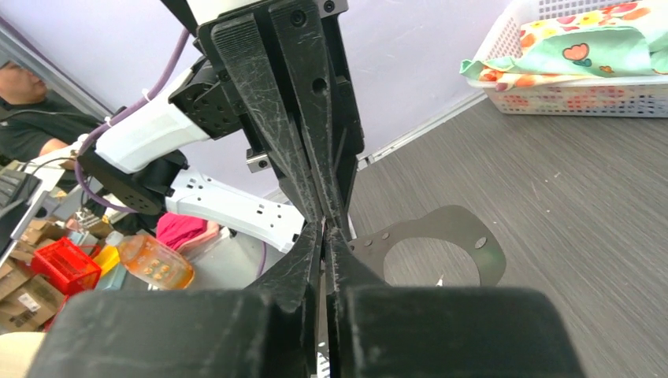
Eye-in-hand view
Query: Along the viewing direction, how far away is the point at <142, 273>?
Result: roughly 73 centimeters
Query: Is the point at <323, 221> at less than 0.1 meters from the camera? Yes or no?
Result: no
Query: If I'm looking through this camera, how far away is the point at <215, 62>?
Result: roughly 17 centimeters
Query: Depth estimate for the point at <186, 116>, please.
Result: roughly 32 centimeters
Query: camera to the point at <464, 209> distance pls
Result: roughly 54 centimeters
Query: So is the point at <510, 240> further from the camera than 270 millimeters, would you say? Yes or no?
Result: yes
